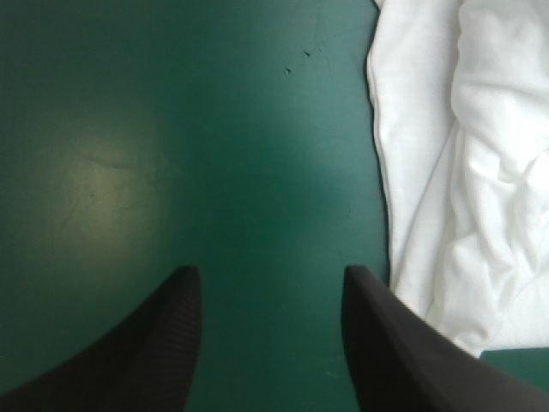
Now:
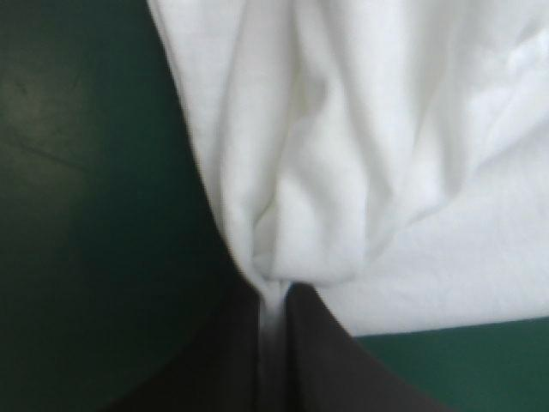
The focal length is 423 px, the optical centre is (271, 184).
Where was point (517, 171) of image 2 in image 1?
[541, 272]
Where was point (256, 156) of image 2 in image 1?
[420, 256]
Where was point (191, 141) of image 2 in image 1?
[392, 247]
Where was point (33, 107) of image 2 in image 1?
[329, 230]
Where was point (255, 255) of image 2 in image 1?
[418, 301]
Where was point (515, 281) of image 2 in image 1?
[543, 328]
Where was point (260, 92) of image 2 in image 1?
[424, 229]
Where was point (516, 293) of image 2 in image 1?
[544, 334]
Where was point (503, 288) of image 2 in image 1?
[537, 331]
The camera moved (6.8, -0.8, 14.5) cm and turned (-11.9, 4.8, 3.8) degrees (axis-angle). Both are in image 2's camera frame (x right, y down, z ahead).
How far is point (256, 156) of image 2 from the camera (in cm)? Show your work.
Same point in image 1: (420, 256)
Lens distortion: small
Corrected for the turn = (420, 256) rotated by (11.9, -4.8, -3.8) degrees = (381, 158)
Shift in x = 381 − 256 = 125 px
Pixels from centre = 381 − 271 = 110 px
Depth = (focal length × move right − pixels from centre × move ahead) ÷ shift = (423 × 6.8 − 110 × 14.5) ÷ 125 = (2876.4 − 1595) ÷ 125 = 1281.4 ÷ 125 = 10.3 cm
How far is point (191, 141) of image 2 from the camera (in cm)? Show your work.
Same point in image 1: (392, 247)
Lens distortion: small
Corrected for the turn = (392, 247) rotated by (11.9, -4.8, -3.8) degrees = (355, 152)
Shift in x = 355 − 191 = 164 px
Pixels from centre = 355 − 271 = 84 px
Depth = (focal length × move right − pixels from centre × move ahead) ÷ shift = (423 × 6.8 − 84 × 14.5) ÷ 164 = (2876.4 − 1218) ÷ 164 = 1658.4 ÷ 164 = 10.1 cm
